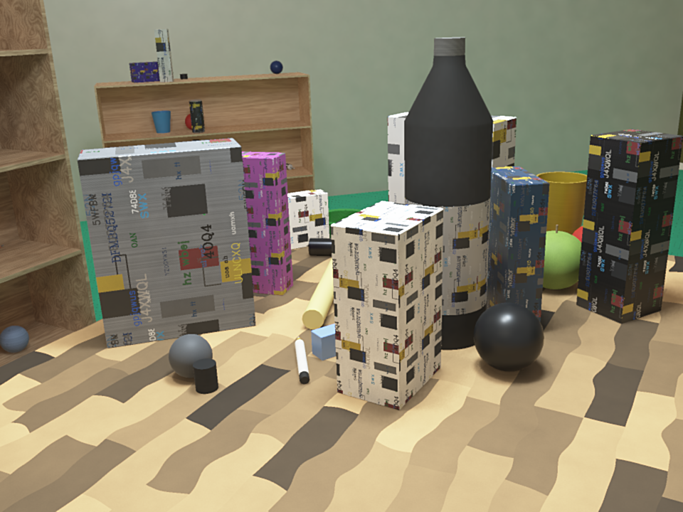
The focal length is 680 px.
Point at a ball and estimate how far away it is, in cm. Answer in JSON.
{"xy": [188, 353], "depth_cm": 65.1}
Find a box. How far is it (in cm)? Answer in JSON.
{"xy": [168, 239], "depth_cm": 72.5}
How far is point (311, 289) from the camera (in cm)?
88.8
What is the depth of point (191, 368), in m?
0.653
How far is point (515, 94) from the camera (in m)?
4.556
